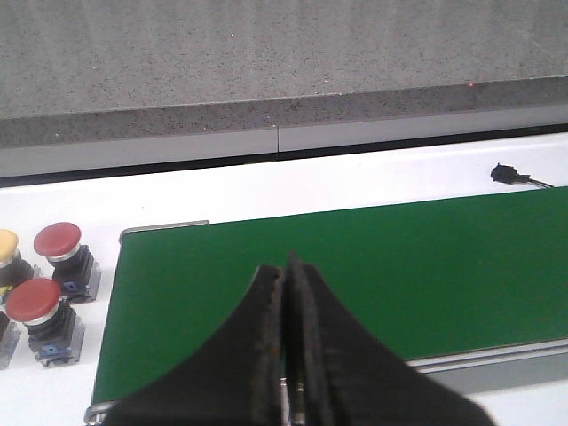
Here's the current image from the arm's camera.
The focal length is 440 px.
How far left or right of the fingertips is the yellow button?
Roughly 23.3 centimetres to the left for the yellow button.

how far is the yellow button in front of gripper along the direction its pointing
Roughly 24.2 centimetres.

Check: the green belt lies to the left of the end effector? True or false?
False

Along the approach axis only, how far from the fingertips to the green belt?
21.9 centimetres or so.

